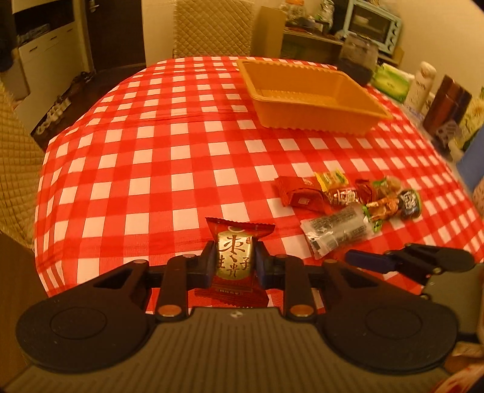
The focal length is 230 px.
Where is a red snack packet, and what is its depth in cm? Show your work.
Position in the image: (303, 193)
Edges: (300, 207), (301, 177)
Span in pixels = sqrt((301 - 300)^2 + (207 - 177)^2) = 30 px
Real span: about 3.5 cm
Depth = focal length * real span / span in pixels = 230 * 3.5 / 30 = 26.8 cm
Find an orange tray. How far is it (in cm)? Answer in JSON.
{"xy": [286, 82], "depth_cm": 45.6}
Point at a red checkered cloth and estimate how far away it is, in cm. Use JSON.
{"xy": [174, 149], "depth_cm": 31.2}
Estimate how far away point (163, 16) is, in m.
1.012
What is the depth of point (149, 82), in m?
0.464
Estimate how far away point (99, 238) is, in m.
0.212
